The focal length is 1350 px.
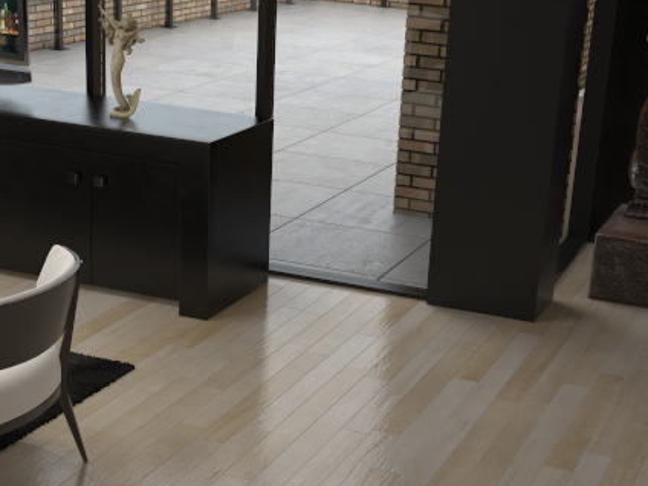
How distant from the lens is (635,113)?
6852 millimetres

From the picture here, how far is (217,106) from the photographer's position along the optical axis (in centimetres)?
622

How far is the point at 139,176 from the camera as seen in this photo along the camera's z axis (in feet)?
18.5

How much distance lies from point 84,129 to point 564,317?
2184 millimetres

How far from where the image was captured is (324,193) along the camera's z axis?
6.12 metres

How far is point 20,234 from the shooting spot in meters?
5.94

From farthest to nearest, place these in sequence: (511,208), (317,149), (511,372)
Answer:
1. (317,149)
2. (511,208)
3. (511,372)

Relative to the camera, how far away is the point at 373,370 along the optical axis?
5.14 meters

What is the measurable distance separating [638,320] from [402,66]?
151 cm

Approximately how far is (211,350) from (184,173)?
0.73m

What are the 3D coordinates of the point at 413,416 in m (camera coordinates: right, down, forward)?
(0.32, 0.61, 4.72)

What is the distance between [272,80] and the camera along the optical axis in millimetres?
6091

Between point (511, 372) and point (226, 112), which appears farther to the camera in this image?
point (226, 112)

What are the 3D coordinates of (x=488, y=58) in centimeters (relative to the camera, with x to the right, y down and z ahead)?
(67, -75, 559)

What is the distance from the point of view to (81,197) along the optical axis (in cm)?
578

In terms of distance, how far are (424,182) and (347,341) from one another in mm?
891

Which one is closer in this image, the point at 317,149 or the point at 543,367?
the point at 543,367

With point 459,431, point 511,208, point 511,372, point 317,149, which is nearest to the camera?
point 459,431

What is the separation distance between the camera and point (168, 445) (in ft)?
14.4

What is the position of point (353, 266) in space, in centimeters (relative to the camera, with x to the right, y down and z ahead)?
(14, 11, 615)

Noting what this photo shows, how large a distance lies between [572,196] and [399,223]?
1185 millimetres

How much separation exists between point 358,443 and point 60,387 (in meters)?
1.02

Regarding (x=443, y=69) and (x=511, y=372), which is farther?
(x=443, y=69)
